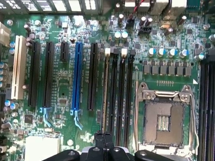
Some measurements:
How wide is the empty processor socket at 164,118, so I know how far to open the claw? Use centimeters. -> It's about 5 centimetres across.
